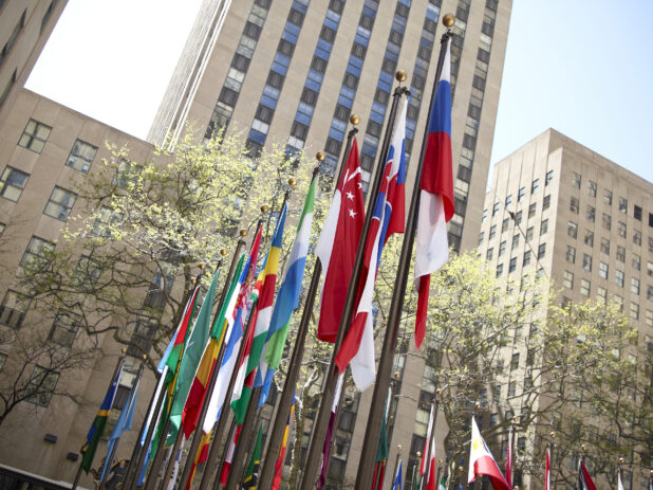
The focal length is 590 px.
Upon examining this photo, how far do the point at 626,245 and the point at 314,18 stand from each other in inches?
1607

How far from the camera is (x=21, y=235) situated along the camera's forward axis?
1328 inches

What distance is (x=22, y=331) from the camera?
104ft

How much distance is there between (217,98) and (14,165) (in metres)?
17.2

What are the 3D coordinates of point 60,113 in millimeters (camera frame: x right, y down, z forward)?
(-16804, -8285, 37406)

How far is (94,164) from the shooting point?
36844 millimetres

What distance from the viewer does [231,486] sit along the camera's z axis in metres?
9.13

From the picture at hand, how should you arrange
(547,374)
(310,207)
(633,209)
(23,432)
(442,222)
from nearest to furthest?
(442,222)
(310,207)
(23,432)
(547,374)
(633,209)

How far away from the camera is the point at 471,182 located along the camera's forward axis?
182 ft

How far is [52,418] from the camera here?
3155 cm

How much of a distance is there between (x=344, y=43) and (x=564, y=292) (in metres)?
31.7

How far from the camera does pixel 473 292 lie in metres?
28.6

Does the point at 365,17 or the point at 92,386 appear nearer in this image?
the point at 92,386

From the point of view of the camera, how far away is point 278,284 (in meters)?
23.9

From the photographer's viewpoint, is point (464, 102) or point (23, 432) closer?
point (23, 432)

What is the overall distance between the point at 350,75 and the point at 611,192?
3371 cm

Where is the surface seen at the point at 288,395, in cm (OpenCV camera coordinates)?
(-52, 208, 819)

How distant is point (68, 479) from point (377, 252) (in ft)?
101

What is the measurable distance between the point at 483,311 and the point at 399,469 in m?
8.91

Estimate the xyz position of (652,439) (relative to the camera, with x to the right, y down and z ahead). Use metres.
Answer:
(17.55, 10.47, 31.84)

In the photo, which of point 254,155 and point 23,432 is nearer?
point 23,432

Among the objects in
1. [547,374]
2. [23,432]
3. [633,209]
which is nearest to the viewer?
[23,432]

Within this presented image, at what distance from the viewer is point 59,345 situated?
32.4m
